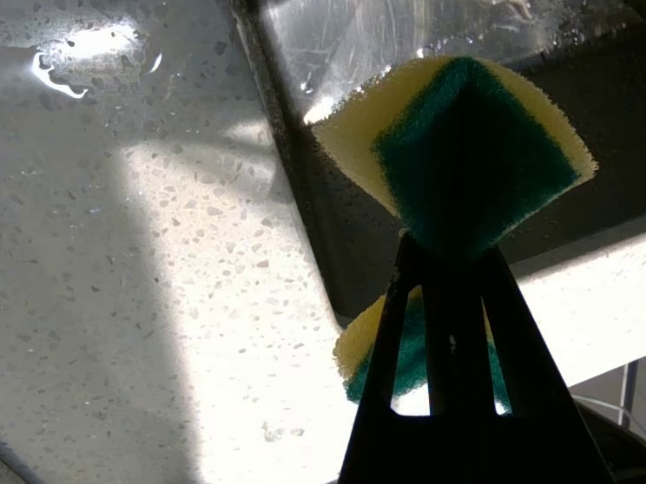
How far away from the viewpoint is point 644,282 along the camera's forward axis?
0.935ft

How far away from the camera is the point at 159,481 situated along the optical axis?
284mm

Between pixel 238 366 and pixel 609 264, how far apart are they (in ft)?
0.62

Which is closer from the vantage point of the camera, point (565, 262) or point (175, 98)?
point (175, 98)

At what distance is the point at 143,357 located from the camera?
242mm

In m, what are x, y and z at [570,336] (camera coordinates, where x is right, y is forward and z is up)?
(0.135, 0.293, -0.052)

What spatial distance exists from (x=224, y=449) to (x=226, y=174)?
14.7 cm

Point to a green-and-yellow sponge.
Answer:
(457, 147)

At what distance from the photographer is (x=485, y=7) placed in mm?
399

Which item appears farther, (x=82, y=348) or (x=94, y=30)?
(x=82, y=348)

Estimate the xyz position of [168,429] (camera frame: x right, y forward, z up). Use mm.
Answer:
(-70, 266, -87)

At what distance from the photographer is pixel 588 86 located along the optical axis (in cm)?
38.8

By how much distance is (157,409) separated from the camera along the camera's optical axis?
10.18 inches

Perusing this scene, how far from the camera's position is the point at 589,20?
415 mm

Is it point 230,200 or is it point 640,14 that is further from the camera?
point 640,14

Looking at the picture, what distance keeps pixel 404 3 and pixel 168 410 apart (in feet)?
0.98

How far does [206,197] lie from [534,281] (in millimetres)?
160

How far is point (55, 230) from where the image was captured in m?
0.20
